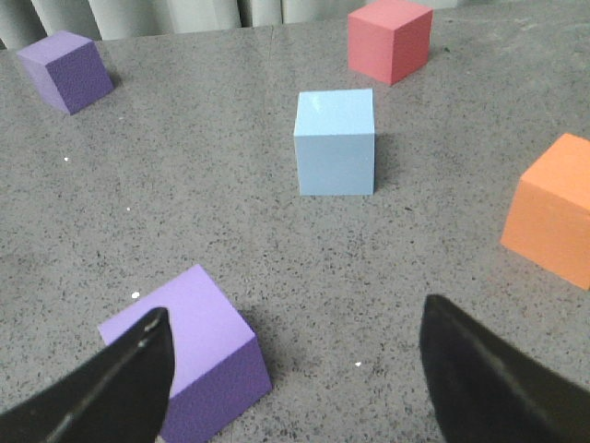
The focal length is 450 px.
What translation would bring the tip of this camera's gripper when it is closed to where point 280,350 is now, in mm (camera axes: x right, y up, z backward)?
(-10, -54, -166)

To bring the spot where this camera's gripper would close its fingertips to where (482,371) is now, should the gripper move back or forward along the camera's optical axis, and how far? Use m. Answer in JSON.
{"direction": "back", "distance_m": 0.033}

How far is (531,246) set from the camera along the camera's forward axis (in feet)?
0.991

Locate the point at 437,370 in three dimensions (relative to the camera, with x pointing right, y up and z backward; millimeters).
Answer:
(33, -37, -105)

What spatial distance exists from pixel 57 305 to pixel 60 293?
1.1 centimetres

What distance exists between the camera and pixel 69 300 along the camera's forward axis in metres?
0.325

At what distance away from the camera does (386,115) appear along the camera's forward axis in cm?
44.5

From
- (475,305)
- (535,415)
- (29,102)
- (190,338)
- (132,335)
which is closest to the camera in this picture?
(535,415)

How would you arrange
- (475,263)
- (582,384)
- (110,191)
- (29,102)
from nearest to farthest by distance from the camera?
1. (582,384)
2. (475,263)
3. (110,191)
4. (29,102)

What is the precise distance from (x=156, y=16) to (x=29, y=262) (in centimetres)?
42.3

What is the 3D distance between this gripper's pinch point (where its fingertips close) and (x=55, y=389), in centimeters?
5.8

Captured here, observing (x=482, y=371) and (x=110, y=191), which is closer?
(x=482, y=371)

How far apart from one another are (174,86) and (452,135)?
12.25 inches

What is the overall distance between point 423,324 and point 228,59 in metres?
0.508

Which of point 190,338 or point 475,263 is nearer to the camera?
point 190,338

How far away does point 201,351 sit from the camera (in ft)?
0.725

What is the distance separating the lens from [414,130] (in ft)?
1.389

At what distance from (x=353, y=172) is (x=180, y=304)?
0.176 meters

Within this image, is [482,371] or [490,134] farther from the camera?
[490,134]

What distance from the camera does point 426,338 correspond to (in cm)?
11.1

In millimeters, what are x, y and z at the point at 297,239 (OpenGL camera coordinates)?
(4, -22, -344)

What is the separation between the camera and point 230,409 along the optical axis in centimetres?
24.6

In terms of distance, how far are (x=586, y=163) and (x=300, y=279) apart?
0.639ft

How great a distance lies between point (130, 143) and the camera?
0.454 meters

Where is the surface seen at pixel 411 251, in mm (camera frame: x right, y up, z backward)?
(85, -29, -325)

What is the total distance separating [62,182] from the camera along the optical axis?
1.379 feet

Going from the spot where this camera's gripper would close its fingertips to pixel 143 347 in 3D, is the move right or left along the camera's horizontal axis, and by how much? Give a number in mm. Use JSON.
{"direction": "left", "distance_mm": 34}
